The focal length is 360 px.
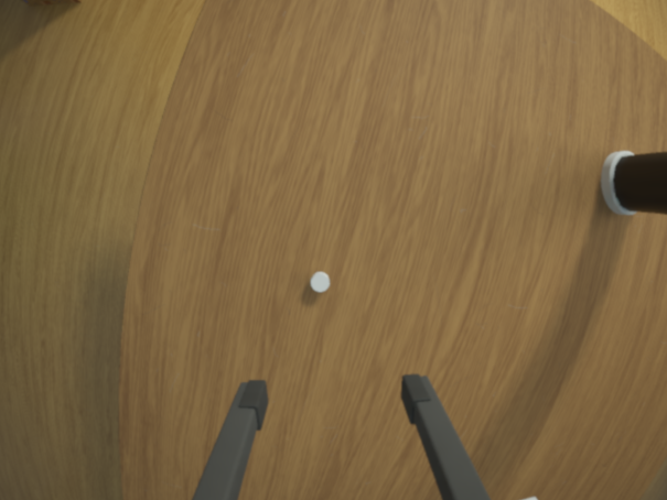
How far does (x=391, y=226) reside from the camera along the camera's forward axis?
0.382 meters

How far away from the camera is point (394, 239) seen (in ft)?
1.258

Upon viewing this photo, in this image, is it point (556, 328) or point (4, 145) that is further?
point (4, 145)

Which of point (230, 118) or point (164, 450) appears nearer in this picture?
point (230, 118)

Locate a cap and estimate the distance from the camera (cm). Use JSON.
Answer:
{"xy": [320, 281], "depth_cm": 37.2}

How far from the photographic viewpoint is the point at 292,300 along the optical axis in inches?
15.15

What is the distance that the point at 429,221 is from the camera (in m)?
0.384

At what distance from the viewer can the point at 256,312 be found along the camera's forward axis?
0.384 meters

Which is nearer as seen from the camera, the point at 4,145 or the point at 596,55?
the point at 596,55

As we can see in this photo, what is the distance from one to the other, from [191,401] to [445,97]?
47.0 centimetres

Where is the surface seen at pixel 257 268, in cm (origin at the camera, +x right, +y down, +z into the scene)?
(-8.1, 1.9, 37.9)

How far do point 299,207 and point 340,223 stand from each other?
0.150 feet

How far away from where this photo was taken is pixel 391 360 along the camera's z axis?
400 millimetres

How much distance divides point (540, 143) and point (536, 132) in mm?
15

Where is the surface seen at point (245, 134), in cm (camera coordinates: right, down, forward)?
(-9.4, -12.2, 36.1)

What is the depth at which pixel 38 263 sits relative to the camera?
95.9 centimetres

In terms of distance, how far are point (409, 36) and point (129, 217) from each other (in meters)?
0.943

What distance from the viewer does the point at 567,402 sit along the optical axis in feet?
1.407
